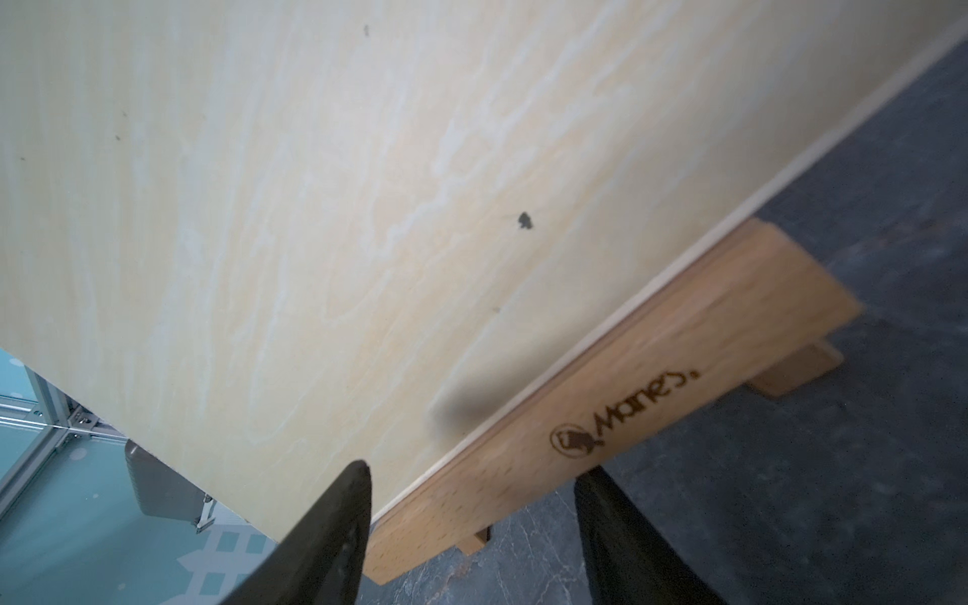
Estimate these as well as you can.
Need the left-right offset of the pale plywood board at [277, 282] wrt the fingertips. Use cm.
6.7 to the left
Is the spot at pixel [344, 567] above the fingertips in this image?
no
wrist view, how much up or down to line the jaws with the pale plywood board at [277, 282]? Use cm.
4.1 up
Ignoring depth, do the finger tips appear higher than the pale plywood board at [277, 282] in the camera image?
no
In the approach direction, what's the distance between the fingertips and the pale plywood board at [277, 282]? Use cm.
3.9
